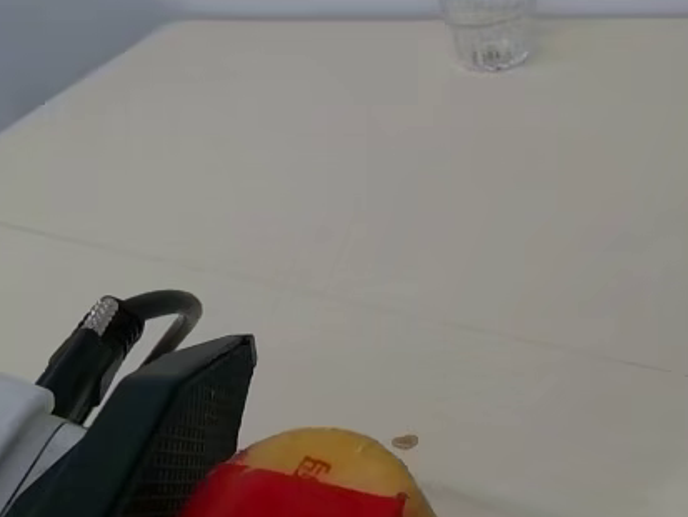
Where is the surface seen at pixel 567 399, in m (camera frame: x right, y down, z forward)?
(0.106, 0.067, 0.306)

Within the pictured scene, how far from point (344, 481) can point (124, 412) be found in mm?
25

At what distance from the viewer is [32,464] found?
0.322 feet

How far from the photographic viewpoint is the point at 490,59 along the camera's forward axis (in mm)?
577

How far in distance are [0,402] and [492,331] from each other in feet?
0.930

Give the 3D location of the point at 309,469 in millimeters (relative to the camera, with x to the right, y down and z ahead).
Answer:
(-4, 22, 69)

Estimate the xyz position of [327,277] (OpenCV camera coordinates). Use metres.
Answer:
(-0.010, 0.013, 0.427)

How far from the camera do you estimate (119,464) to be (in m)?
0.065

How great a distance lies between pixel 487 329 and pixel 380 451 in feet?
0.959

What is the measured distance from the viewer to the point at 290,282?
43.2 centimetres

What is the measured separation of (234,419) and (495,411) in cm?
24.0

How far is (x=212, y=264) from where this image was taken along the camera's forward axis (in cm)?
47.3

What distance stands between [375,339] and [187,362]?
291 millimetres

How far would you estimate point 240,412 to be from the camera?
9.9cm

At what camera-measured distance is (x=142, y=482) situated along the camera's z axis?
6.6cm

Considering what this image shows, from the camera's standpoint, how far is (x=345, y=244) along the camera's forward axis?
45.0 centimetres

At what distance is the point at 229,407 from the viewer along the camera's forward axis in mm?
93

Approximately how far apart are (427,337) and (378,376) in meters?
0.036
